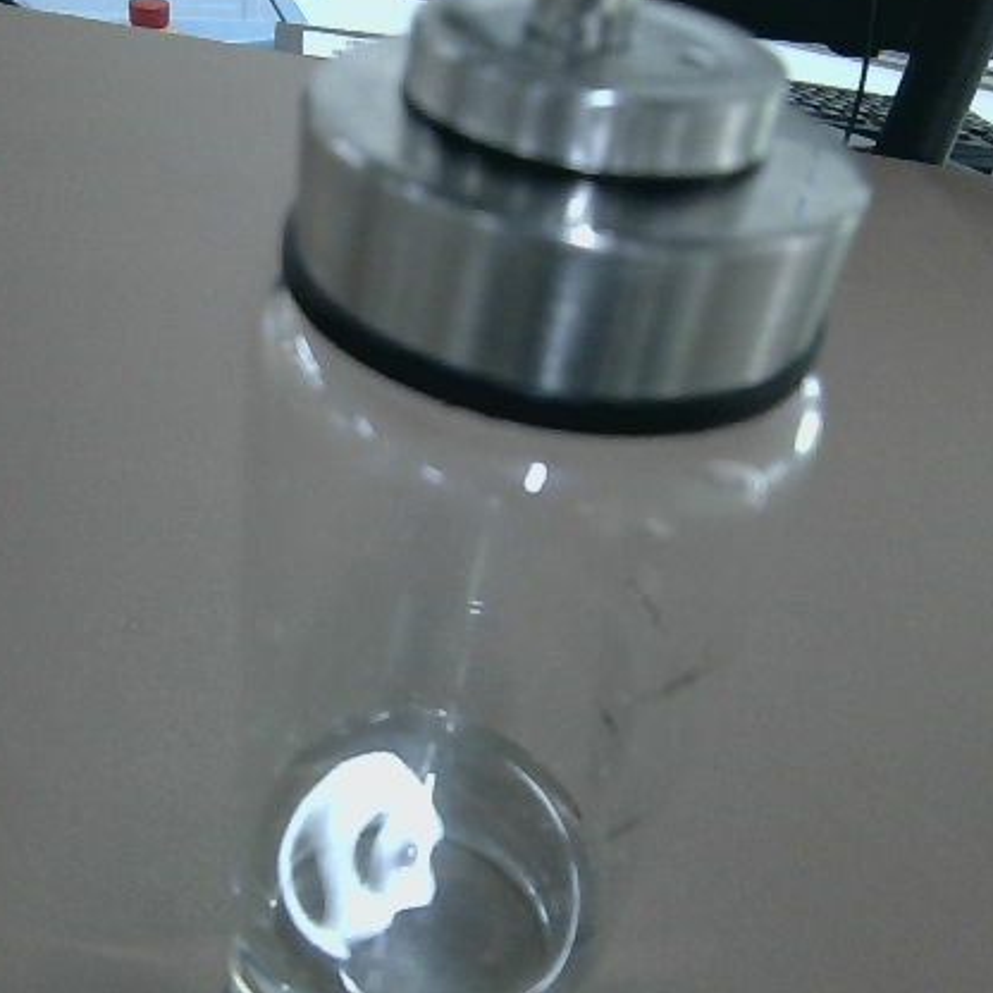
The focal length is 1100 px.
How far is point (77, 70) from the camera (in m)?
0.526
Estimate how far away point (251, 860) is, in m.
0.195
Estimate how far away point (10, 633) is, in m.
0.257
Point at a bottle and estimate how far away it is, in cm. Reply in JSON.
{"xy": [535, 421], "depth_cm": 8.8}
